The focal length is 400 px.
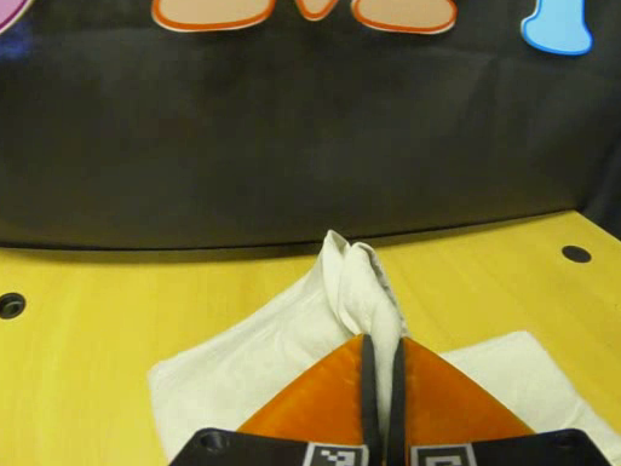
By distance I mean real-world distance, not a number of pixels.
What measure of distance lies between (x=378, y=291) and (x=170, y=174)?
32.5 centimetres

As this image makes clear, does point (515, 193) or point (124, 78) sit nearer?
point (124, 78)

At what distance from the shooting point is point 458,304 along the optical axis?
1.447 feet

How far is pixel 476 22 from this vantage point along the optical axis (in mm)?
365

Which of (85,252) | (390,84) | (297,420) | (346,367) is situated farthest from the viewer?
(85,252)

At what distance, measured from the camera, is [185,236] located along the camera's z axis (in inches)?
19.06

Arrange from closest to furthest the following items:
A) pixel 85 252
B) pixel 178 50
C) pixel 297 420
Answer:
pixel 297 420
pixel 178 50
pixel 85 252

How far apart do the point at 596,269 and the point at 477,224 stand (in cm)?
21.6

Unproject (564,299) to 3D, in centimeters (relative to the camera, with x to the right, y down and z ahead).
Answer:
(32.6, 11.4, 42.7)

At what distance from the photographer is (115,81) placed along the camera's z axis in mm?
325

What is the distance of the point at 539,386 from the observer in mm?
298

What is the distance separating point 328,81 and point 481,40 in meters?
0.204

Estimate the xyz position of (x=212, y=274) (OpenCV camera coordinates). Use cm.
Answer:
(-12.6, 6.2, 48.5)

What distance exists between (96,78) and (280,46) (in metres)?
0.193

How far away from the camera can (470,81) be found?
413mm

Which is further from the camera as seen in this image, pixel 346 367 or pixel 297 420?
pixel 346 367

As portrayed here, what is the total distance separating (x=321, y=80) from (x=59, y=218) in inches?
14.98

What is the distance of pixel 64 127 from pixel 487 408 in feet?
1.455

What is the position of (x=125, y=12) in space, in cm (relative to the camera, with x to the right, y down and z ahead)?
(-18.7, -21.6, 27.7)

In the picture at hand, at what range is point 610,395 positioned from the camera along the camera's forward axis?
0.283 m

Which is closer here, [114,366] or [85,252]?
[114,366]

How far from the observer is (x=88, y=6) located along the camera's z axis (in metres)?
0.262

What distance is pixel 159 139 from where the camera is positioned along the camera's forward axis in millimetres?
382
